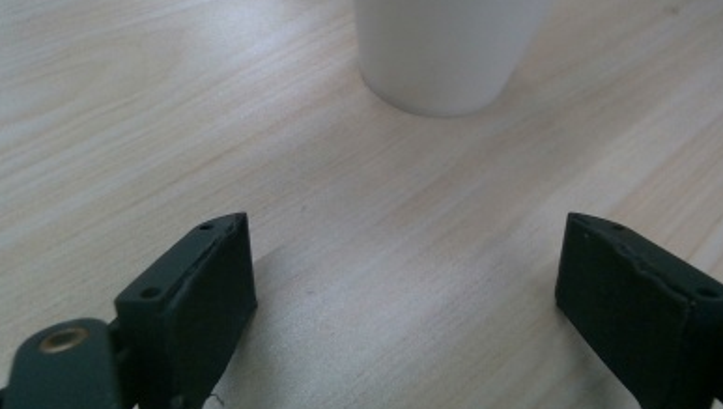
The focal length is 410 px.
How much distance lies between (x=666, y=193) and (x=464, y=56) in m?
0.075

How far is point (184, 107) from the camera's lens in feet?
0.462

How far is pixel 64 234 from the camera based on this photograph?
0.116 metres

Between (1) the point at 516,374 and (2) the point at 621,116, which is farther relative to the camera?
(2) the point at 621,116

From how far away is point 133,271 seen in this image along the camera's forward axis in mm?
110

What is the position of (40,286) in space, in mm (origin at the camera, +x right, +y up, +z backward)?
(-86, -22, -108)

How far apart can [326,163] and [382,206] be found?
23 mm

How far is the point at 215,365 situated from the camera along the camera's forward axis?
0.238 ft

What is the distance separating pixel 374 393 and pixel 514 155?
3.32 inches

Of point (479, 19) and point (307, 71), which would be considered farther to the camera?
point (307, 71)

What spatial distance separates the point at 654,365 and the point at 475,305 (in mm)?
43

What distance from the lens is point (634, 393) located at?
70 mm

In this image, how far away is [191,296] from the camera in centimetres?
6.5

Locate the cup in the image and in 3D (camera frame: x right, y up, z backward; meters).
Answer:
(451, 43), at (0.025, 0.044, -0.112)

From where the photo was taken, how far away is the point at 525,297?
0.345 feet

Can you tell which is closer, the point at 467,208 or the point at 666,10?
the point at 467,208

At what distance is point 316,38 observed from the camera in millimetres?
159

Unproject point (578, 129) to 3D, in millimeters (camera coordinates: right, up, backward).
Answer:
(73, 25, -136)
